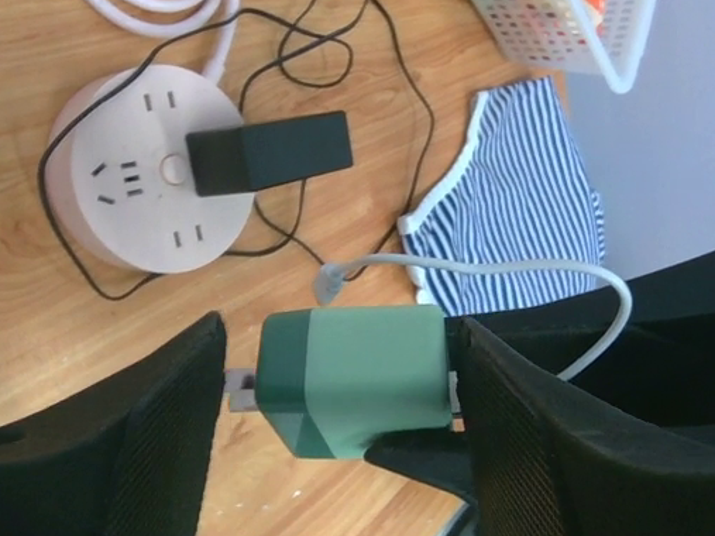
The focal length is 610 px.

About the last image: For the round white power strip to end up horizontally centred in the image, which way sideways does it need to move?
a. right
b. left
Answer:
a.
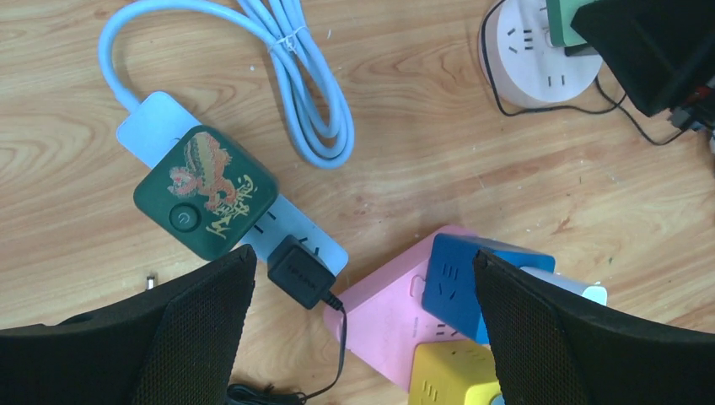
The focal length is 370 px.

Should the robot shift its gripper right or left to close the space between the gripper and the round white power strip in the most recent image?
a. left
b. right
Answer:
b.
